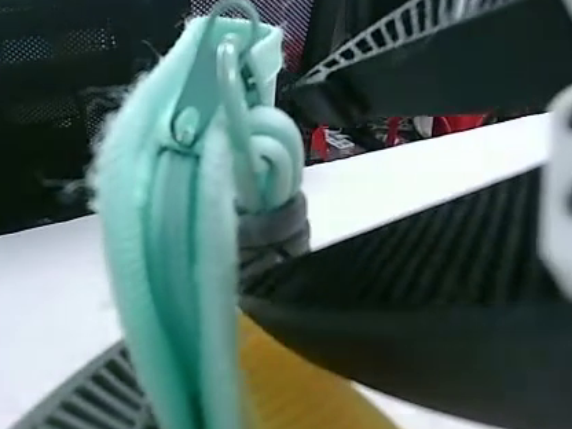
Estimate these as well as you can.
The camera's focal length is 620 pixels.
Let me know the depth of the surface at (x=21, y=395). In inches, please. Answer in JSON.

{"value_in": 13.1}

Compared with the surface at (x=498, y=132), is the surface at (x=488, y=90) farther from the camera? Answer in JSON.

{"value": false}

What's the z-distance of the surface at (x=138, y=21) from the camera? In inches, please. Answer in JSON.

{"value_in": 21.0}

